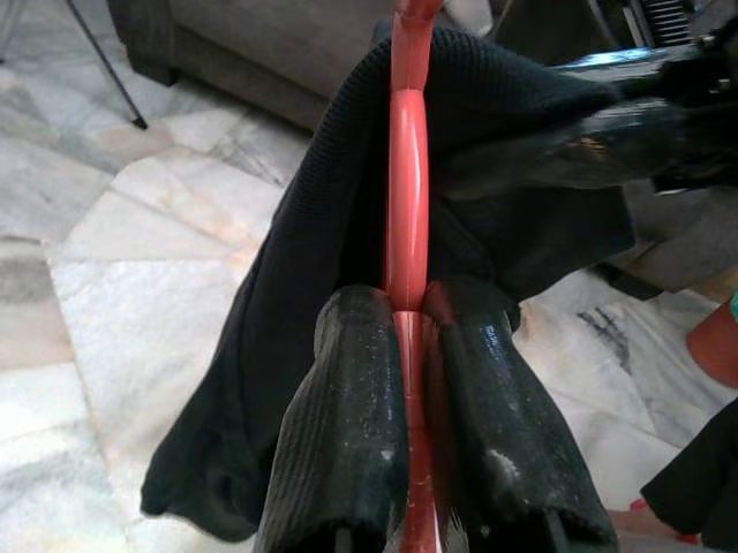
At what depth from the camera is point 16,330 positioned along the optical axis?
0.753m

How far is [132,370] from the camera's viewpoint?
77.0cm

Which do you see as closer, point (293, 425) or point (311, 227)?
point (293, 425)

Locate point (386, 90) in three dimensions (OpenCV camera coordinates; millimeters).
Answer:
(3, -40, 101)

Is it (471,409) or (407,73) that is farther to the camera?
(407,73)

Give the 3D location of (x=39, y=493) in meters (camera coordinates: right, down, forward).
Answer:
(-0.458, 0.301, 0.634)

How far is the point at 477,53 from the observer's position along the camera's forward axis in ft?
0.343

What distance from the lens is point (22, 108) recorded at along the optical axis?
3.413 feet

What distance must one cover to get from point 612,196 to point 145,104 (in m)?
1.287

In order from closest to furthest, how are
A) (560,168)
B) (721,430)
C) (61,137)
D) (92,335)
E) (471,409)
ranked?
(471,409) < (560,168) < (721,430) < (92,335) < (61,137)

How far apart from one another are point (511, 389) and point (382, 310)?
0.028 metres

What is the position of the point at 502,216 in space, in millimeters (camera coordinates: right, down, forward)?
(42, -19, 151)

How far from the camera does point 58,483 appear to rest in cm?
64.7

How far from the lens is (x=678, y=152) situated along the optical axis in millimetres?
118

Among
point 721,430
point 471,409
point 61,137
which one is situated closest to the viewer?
point 471,409

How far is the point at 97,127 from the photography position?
3.513 feet

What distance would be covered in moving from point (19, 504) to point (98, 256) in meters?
0.428

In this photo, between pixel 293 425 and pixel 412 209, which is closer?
pixel 293 425

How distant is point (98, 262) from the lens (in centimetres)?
86.8

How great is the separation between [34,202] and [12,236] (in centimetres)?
9.1

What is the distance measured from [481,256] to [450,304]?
83 mm

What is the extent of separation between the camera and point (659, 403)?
112.3 cm

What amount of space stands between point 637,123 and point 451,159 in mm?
46
